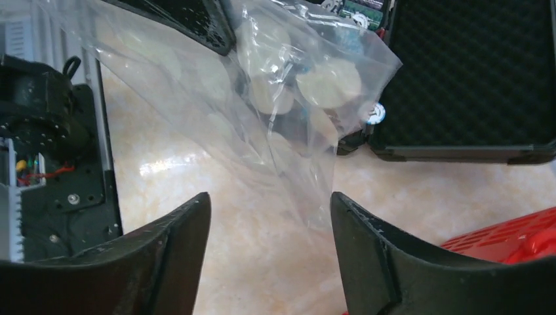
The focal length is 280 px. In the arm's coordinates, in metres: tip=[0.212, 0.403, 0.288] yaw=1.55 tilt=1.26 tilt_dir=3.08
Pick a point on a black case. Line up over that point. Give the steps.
Black case: at (468, 100)
Going straight down, the gripper lands at: (249, 246)
Error right in the image ~ 0.283 m
Error up in the image ~ 0.181 m
Image right, in the arm's axes = (cos(yaw), sin(yaw)) = (cos(1.55), sin(1.55)) = (0.021, 1.000)
Image up, in the arm's axes = (-sin(yaw), cos(yaw)) = (-1.000, 0.021)
Move = error right * image right + error up * image up = 0.283 * (0.021, 1.000) + 0.181 * (-1.000, 0.021) = (-0.175, 0.287) m
Goal = tip + move = (0.212, 0.403) + (-0.175, 0.287) = (0.037, 0.690) m
Distance to move = sqrt((-0.175)**2 + 0.287**2) = 0.336 m
Lined up before moving (within 0.02 m)? 0.336 >= 0.02, so no
